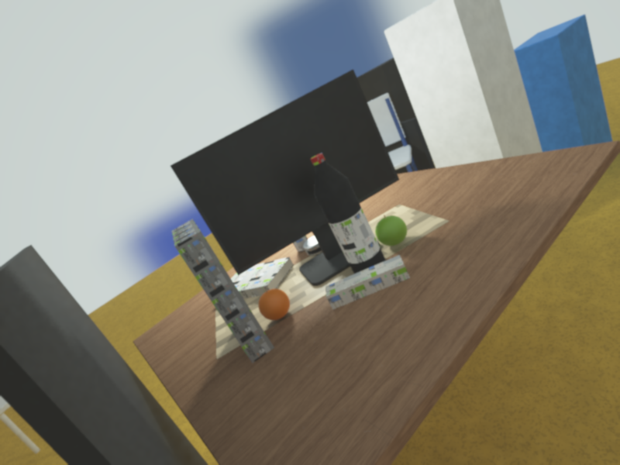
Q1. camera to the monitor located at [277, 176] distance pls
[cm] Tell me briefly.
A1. Close to 100.0 cm.

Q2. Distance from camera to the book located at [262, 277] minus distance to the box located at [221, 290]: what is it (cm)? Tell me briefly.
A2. Around 38.1 cm, I think.

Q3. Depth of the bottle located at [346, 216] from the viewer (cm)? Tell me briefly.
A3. Depth: 88.4 cm.

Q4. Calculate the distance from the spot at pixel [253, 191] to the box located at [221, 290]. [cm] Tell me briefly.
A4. ~30.8 cm

